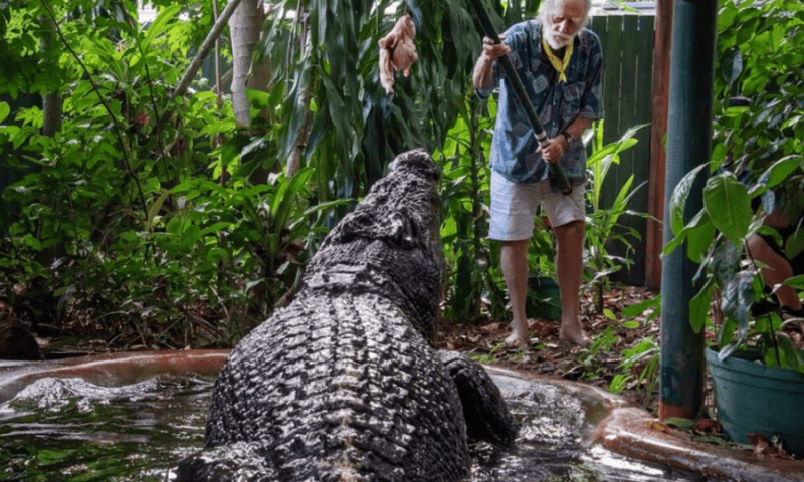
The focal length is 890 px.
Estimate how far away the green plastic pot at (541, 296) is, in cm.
559.0
